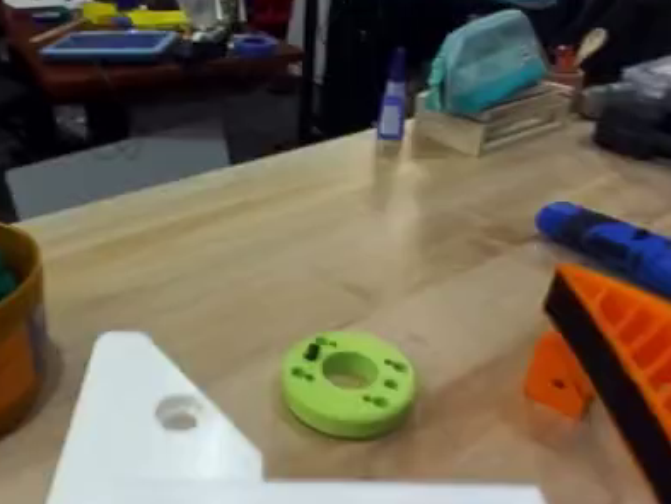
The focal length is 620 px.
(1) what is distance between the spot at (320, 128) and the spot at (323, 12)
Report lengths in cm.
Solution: 53.9 cm
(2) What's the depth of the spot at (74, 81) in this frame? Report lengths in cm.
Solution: 138.9 cm
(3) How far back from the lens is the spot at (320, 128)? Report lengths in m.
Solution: 2.981 m
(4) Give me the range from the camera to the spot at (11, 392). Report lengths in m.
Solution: 0.356 m
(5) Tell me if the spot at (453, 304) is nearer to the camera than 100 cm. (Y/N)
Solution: Y
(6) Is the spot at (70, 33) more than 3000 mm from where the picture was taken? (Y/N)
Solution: N
